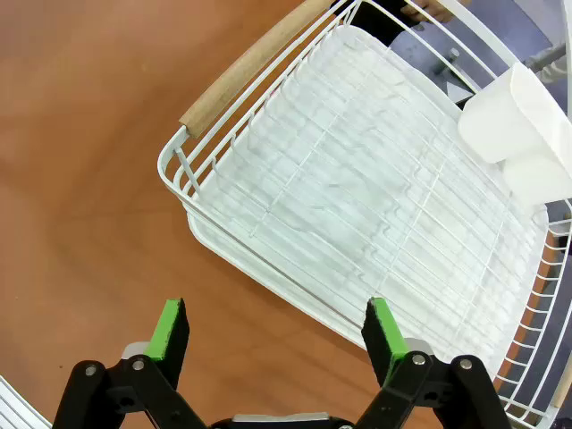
Q: Is it more than 600 millimetres from the camera to pixel (273, 307)? Reply YES or NO.
A: NO
Q: Need the closer of pixel (487, 406) and pixel (183, 388) to the camera.
A: For pixel (487, 406) versus pixel (183, 388), closer to the camera is pixel (487, 406).
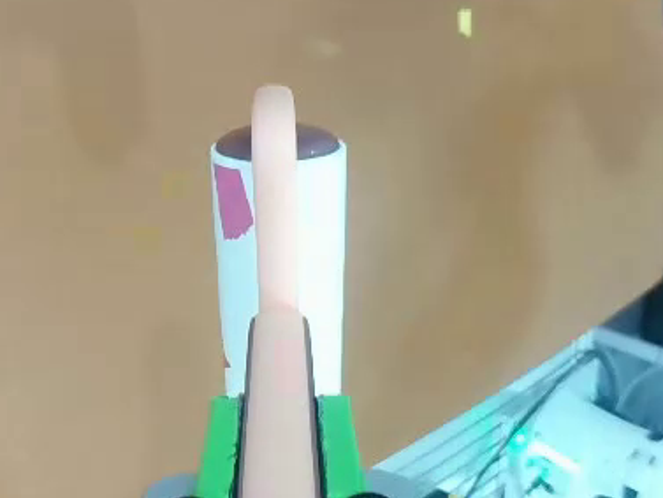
Q: Is it more than 1000 millimetres from the camera to pixel (415, 365)? Reply YES or NO.
A: NO
Q: Need the closer of pixel (43, 319) and pixel (182, 433) to the camera.
A: For pixel (43, 319) versus pixel (182, 433), closer to the camera is pixel (43, 319).
